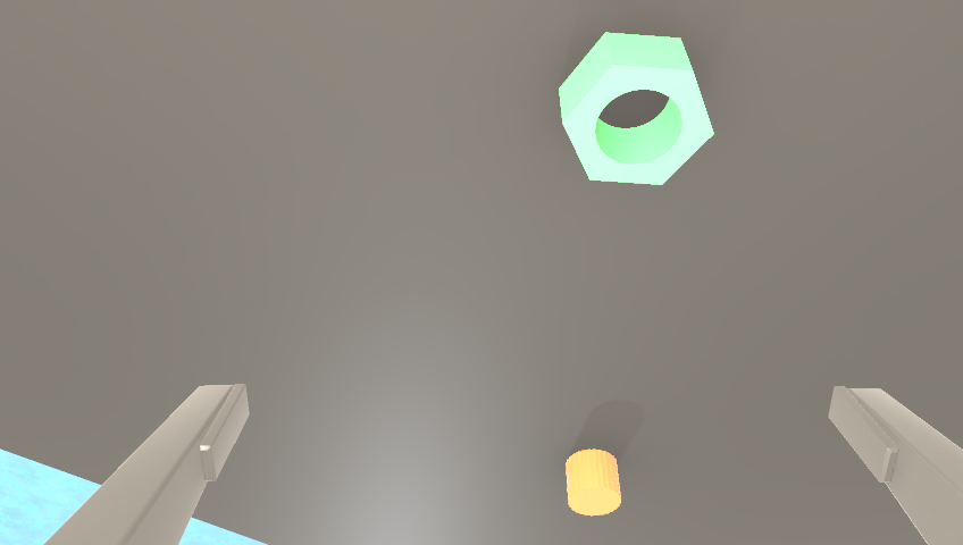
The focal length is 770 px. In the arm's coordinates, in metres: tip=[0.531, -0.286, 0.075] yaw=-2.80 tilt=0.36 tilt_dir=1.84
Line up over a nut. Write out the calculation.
Nut: at (650, 140)
Spot straight below the gripper: (525, 63)
Gap right in the image ~ 0.032 m
Gap up in the image ~ -0.017 m
Image right, in the arm's axes = (cos(yaw), sin(yaw)) = (cos(-2.80), sin(-2.80)) = (-0.942, -0.335)
Image up, in the arm's axes = (-sin(yaw), cos(yaw)) = (0.335, -0.942)
Move = gap right * image right + gap up * image up = 0.032 * (-0.942, -0.335) + (-0.017) * (0.335, -0.942) = (-0.036, 0.005) m
Goal = tip + move = (0.531, -0.286) + (-0.036, 0.005) = (0.495, -0.281) m
Distance to move = sqrt((-0.036)**2 + 0.005**2) = 0.036 m
Already lined up (within 0.02 m)? 0.036 >= 0.02, so no
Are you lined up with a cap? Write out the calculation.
Cap: at (593, 483)
Spot straight below the gripper: (525, 63)
Gap right in the image ~ 0.032 m
Gap up in the image ~ -0.163 m
Image right, in the arm's axes = (cos(yaw), sin(yaw)) = (cos(-2.80), sin(-2.80)) = (-0.942, -0.335)
Image up, in the arm's axes = (-sin(yaw), cos(yaw)) = (0.335, -0.942)
Move = gap right * image right + gap up * image up = 0.032 * (-0.942, -0.335) + (-0.163) * (0.335, -0.942) = (-0.085, 0.143) m
Goal = tip + move = (0.531, -0.286) + (-0.085, 0.143) = (0.446, -0.143) m
Distance to move = sqrt((-0.085)**2 + 0.143**2) = 0.166 m
Lined up (within 0.02 m)? 0.166 >= 0.02, so no
